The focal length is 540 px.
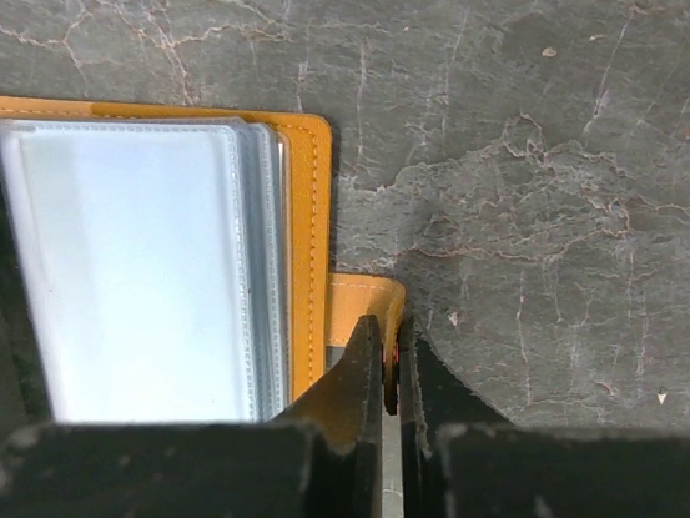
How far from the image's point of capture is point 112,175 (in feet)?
0.449

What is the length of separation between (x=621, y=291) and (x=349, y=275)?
79 millimetres

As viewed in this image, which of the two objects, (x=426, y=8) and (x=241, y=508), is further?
(x=426, y=8)

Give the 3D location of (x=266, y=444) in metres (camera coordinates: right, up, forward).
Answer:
(-0.005, -0.012, 0.035)

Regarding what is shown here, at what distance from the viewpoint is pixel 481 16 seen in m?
0.132

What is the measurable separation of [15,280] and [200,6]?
0.271 feet

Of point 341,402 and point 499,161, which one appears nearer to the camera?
point 341,402

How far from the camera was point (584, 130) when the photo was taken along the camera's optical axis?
13.8 centimetres

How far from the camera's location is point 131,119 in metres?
0.138

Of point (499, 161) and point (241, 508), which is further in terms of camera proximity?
point (499, 161)

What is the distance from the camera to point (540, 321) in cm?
15.3

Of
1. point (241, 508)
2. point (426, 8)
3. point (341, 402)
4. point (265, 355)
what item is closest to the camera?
point (241, 508)

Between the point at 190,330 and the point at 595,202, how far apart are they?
11.6 cm

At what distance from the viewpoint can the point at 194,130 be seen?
0.133 meters

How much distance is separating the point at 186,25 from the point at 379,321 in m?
0.088

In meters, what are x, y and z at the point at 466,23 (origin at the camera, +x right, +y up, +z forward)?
(0.030, 0.059, 0.133)

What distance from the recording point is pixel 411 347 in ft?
0.380

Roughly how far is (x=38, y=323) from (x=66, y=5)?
0.080 m

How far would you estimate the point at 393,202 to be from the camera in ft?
0.476

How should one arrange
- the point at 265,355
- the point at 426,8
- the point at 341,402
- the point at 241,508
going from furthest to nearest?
the point at 265,355 → the point at 426,8 → the point at 341,402 → the point at 241,508

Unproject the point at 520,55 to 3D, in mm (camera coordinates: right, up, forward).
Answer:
(45, 52, 134)

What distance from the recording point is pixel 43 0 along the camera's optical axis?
0.445 ft

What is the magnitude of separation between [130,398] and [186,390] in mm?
16
